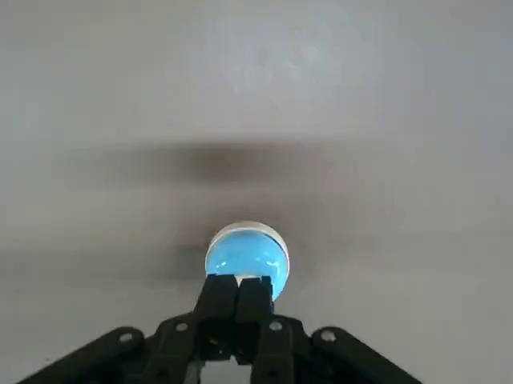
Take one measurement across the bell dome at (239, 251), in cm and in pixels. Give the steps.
Real size ≈ 5.9 cm
Edge pixels: (212, 241), (289, 270)
Size in pixels = √((289 - 212)² + (270 - 241)²) = 82 px
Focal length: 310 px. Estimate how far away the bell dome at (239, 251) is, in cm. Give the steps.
Depth = focal length · real size / size in pixels = 310 · 5.9 / 82 = 22.3 cm
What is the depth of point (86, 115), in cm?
21.0
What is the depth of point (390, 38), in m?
0.20
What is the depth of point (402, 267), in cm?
24.1
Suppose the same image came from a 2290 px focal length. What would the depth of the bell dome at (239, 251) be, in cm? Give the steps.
Depth = focal length · real size / size in pixels = 2290 · 5.9 / 82 = 164.8 cm
